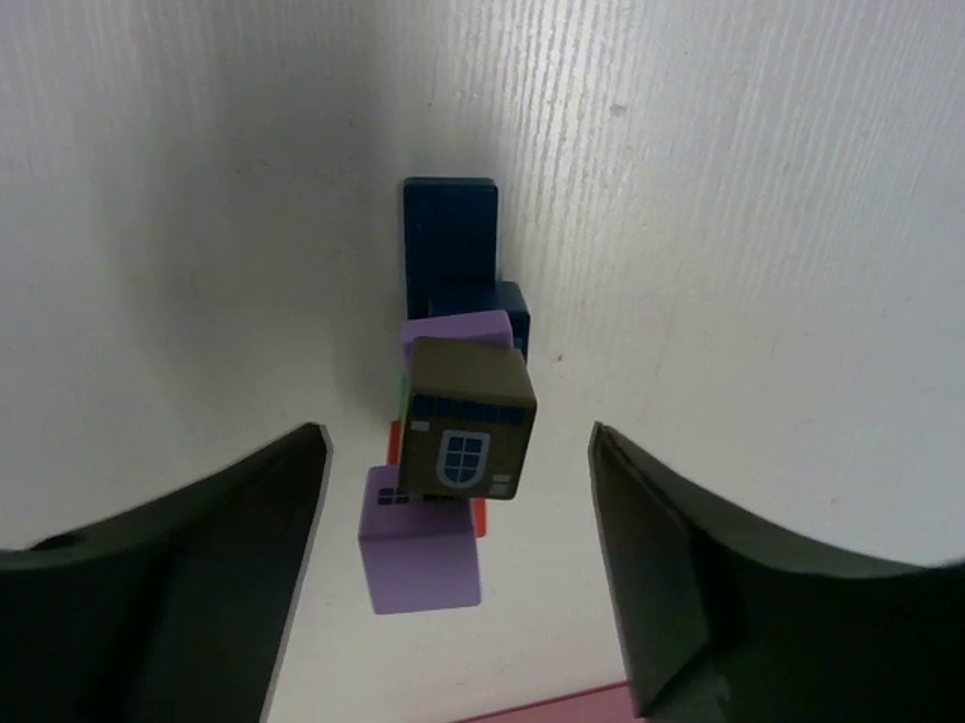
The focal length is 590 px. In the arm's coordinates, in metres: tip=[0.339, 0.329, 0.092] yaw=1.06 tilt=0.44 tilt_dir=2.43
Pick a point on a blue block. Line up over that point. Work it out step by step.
Blue block: at (450, 214)
Spot straight below the gripper: (457, 436)
Offset right in the image ≈ 0.001 m
Offset up in the image ≈ 0.043 m
Image right, in the arm's axes = (cos(yaw), sin(yaw)) = (cos(1.06), sin(1.06)) = (0.489, 0.872)
Image up, in the arm's axes = (-sin(yaw), cos(yaw)) = (-0.872, 0.489)
Move = offset right * image right + offset up * image up = 0.001 * (0.489, 0.872) + 0.043 * (-0.872, 0.489) = (-0.037, 0.022) m
Goal = tip + move = (0.339, 0.329) + (-0.037, 0.022) = (0.302, 0.351) m
Distance to move = sqrt((-0.037)^2 + 0.022^2) = 0.043 m
Lined up already (within 0.02 m)? 0.043 >= 0.02, so no
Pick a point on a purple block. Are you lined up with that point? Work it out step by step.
Purple block: at (416, 541)
Spot straight below the gripper: (457, 436)
Offset right in the image ≈ -0.012 m
Offset up in the image ≈ -0.024 m
Image right, in the arm's axes = (cos(yaw), sin(yaw)) = (cos(1.06), sin(1.06)) = (0.489, 0.872)
Image up, in the arm's axes = (-sin(yaw), cos(yaw)) = (-0.872, 0.489)
Move = offset right * image right + offset up * image up = -0.012 * (0.489, 0.872) + (-0.024) * (-0.872, 0.489) = (0.015, -0.022) m
Goal = tip + move = (0.339, 0.329) + (0.015, -0.022) = (0.354, 0.307) m
Distance to move = sqrt(0.015^2 + (-0.022)^2) = 0.027 m
Lined up (within 0.02 m)? 0.027 >= 0.02, so no
